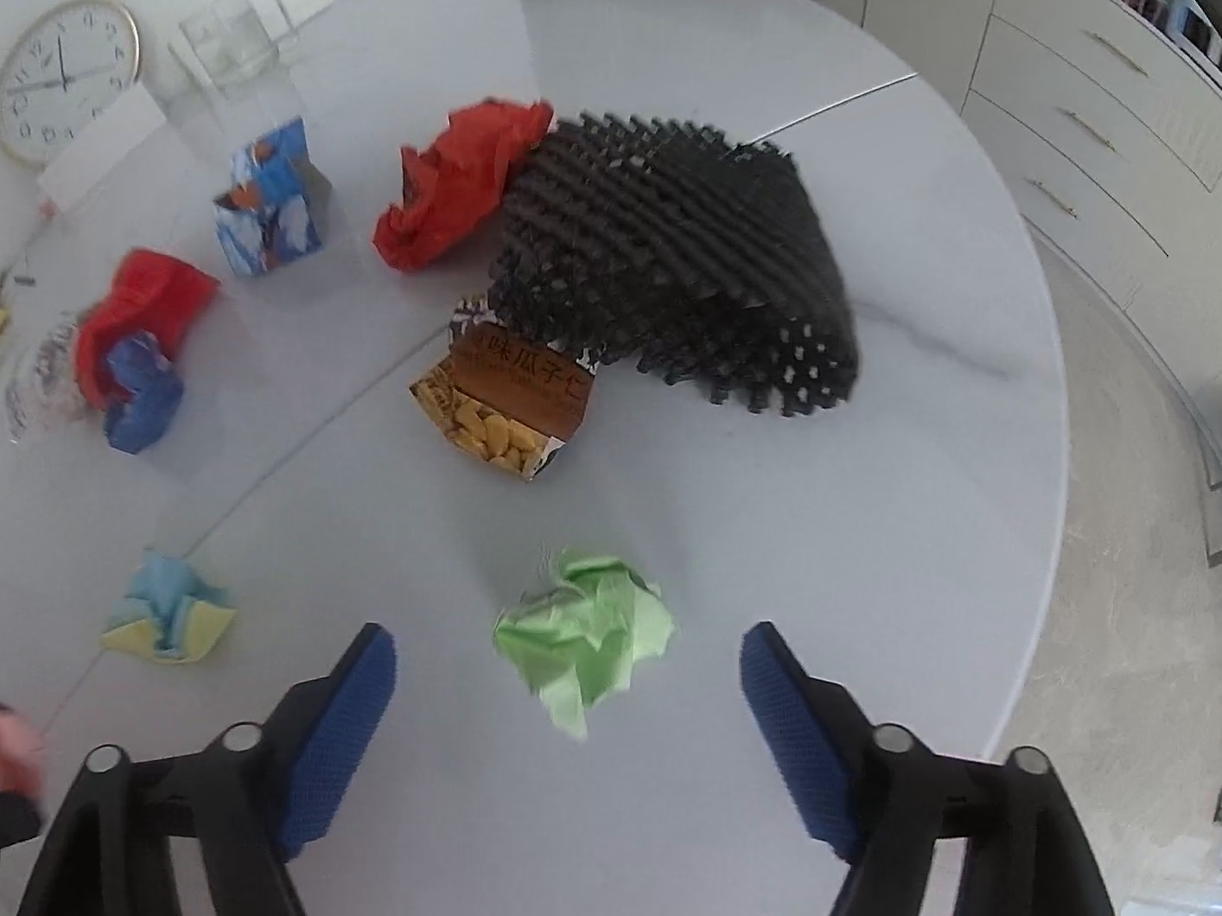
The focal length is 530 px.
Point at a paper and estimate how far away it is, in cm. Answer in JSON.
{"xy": [575, 642], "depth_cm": 11.7}
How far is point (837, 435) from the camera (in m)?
0.151
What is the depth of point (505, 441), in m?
0.149
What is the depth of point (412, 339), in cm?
18.7
